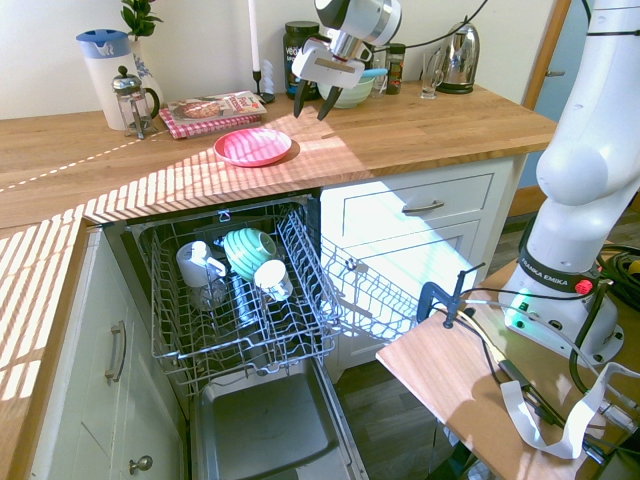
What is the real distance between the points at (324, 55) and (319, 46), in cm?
2.6
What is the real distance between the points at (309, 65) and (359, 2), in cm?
18.2
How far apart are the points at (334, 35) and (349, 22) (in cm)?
11.8
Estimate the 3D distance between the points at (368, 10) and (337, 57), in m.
0.161
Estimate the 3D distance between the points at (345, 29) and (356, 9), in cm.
4.5
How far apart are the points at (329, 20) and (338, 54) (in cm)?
15.0
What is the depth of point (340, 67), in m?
0.936
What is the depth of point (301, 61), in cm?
86.3
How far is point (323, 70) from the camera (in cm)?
90.8
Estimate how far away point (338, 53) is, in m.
0.891
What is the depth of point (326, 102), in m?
1.011
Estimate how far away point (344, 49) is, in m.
0.875
